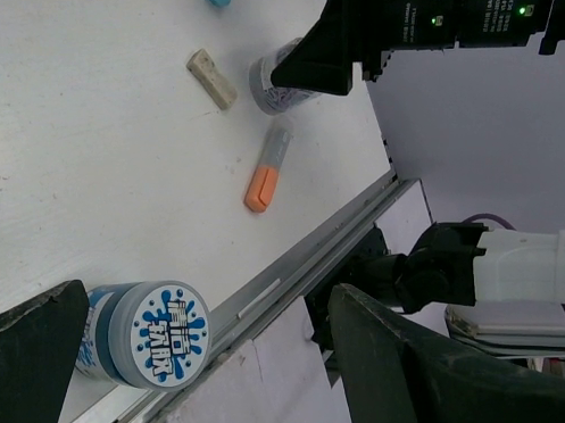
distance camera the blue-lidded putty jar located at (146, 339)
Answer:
Depth: 0.246 m.
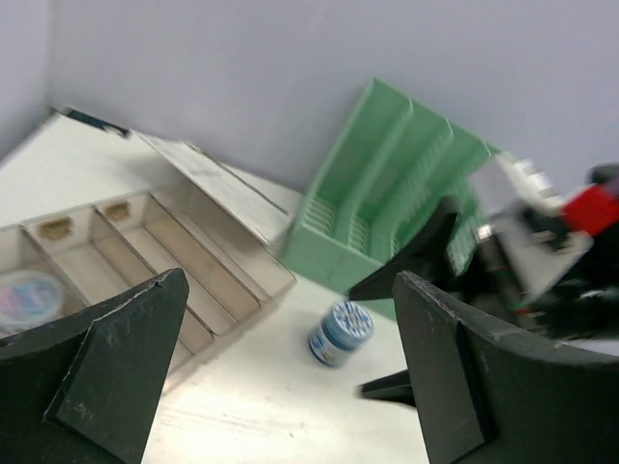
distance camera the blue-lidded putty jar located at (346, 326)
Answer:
Depth: 0.490 m.
